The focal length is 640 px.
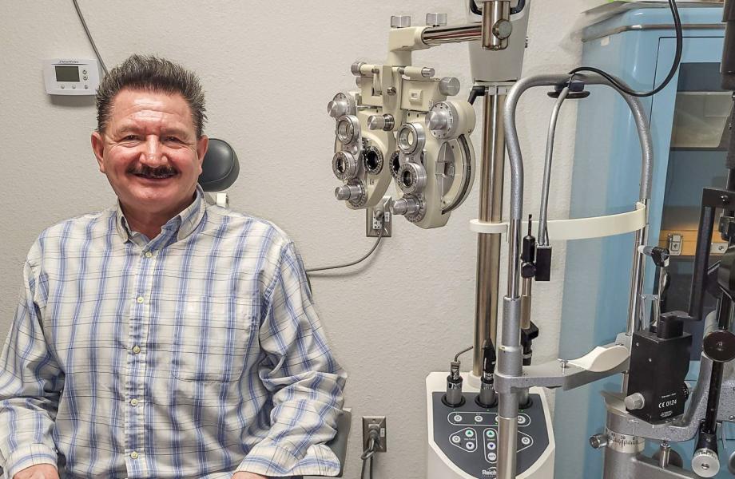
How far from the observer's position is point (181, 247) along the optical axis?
1290 millimetres

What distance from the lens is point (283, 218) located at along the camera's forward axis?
184 cm

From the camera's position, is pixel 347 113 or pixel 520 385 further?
pixel 347 113

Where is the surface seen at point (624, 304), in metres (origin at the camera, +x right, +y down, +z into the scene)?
(0.59, 0.15, 1.45)

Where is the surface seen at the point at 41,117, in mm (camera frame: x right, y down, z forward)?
(-927, -346, 1804)

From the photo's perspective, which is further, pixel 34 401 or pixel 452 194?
pixel 34 401

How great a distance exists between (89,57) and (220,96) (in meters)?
0.37

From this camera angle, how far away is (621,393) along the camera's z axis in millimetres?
948

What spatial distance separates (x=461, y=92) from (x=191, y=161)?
31.6 inches

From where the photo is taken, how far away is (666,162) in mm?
1394

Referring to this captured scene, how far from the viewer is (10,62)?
1.77 metres

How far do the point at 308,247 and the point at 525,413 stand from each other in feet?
2.75

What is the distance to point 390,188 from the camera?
1759mm

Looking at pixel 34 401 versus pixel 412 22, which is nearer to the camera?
pixel 34 401

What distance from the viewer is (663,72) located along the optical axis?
132 cm

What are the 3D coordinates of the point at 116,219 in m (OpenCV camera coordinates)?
(-0.52, -0.04, 1.32)

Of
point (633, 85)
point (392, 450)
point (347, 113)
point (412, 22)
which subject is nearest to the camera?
point (347, 113)

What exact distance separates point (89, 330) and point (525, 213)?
46.5 inches

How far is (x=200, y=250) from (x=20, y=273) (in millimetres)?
963

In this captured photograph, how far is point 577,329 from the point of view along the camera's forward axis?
5.64ft

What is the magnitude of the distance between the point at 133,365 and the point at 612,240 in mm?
1060

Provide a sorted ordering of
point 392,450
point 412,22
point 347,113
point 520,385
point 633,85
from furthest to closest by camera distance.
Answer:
point 392,450 → point 412,22 → point 633,85 → point 347,113 → point 520,385

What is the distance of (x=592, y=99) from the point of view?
5.25ft
